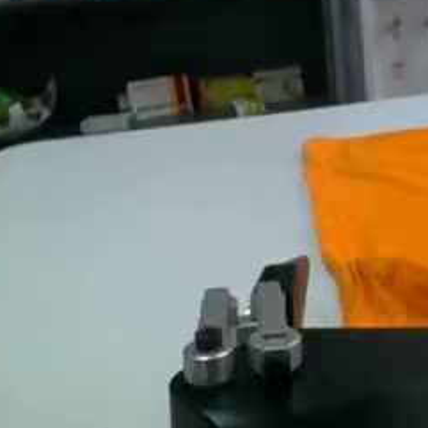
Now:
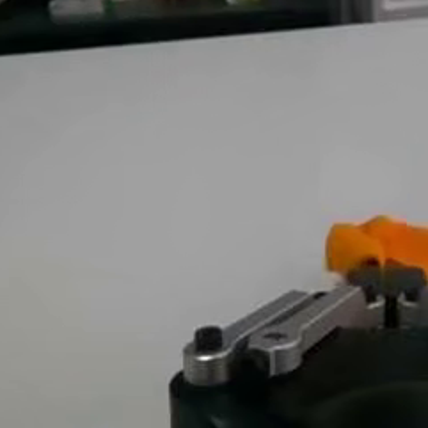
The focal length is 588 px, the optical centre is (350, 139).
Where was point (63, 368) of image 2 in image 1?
[90, 306]
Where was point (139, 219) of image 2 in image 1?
[146, 229]
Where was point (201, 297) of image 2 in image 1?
[184, 267]
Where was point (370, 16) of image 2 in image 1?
hidden
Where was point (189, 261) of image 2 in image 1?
[178, 250]
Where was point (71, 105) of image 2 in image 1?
[101, 168]
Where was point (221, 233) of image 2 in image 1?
[202, 234]
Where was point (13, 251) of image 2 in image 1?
[58, 250]
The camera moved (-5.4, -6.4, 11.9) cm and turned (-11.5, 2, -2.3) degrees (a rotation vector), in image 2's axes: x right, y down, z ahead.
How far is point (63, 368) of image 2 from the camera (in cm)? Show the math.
In image 1: (90, 306)
Lens distortion: small
Without the rotation = (90, 306) rotated by (11.5, -2, 2.3) degrees = (70, 175)
Parallax in y = 175 − 368 = -193 px
Pixels from centre = 175 − 139 = 36 px
Depth = (focal length × move down − pixels from centre × move ahead) / parallax = (588 × (-6.4) − 36 × 11.9) / (-193) = (-3763.2 − 428.4) / (-193) = -4191.6 / (-193) = 21.7 cm
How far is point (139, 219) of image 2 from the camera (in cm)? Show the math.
In image 1: (146, 229)
Lens distortion: small
Without the rotation = (146, 229) rotated by (11.5, -2, 2.3) degrees = (124, 102)
Parallax in y = 102 − 219 = -117 px
Pixels from centre = 102 − 139 = -37 px
Depth = (focal length × move down − pixels from centre × move ahead) / parallax = (588 × (-6.4) − (-37) × 11.9) / (-117) = (-3763.2 − (-440.3)) / (-117) = -3322.9 / (-117) = 28.4 cm
